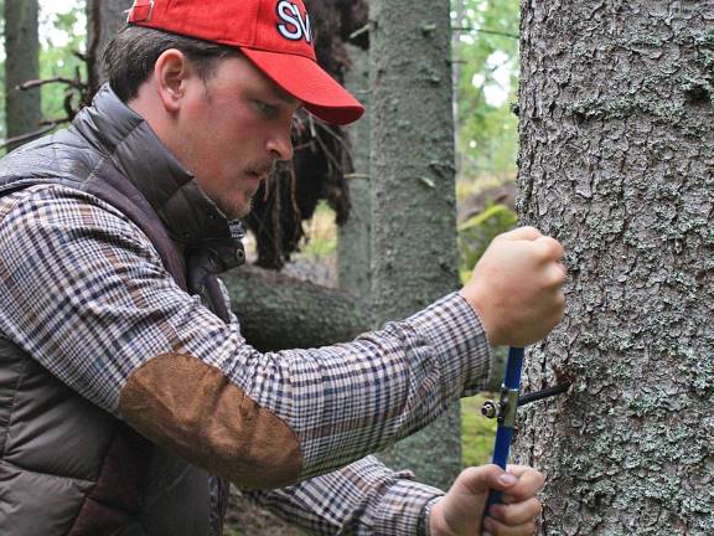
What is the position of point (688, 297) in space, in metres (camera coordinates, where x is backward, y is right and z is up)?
(-1.68, 0.60, -0.05)

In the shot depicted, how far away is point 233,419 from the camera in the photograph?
153 centimetres

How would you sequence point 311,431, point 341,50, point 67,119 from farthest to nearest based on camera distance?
1. point 341,50
2. point 67,119
3. point 311,431

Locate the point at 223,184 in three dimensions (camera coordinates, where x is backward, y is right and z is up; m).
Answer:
(-1.94, -0.27, 0.17)

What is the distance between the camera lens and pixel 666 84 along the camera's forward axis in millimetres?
1698

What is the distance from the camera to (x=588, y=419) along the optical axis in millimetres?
1777

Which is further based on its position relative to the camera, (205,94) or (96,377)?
(205,94)

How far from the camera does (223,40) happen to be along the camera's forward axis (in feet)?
6.05

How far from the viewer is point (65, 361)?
5.23ft

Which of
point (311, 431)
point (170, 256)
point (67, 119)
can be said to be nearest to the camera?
point (311, 431)

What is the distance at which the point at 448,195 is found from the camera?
202 inches

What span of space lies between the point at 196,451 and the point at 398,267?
3577 millimetres

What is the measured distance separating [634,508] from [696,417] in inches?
8.2

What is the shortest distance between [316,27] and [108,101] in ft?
15.8

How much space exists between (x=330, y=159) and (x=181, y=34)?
5013 mm

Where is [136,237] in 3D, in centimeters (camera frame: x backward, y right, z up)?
(-167, -39, 5)

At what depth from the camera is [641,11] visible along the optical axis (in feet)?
5.64

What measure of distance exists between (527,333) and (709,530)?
1.67ft

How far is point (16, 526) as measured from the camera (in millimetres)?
1644

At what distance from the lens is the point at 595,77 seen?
1771 mm

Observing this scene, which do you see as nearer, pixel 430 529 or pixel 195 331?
pixel 195 331

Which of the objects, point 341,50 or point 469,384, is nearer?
point 469,384

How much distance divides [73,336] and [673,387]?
1.06 metres
